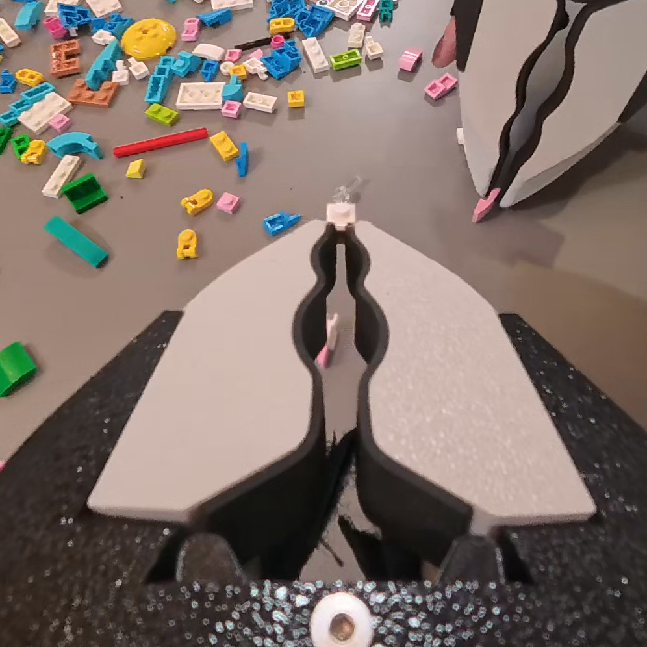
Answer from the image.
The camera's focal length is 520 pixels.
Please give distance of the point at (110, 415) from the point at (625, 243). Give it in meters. Around 0.220 m
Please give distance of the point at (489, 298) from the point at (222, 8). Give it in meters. Around 0.230 m
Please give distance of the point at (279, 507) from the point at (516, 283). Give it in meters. Around 0.173 m
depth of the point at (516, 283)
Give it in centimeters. Around 21.7 cm
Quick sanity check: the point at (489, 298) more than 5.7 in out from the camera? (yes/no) Yes
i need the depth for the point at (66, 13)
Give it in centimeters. Around 29.1 cm
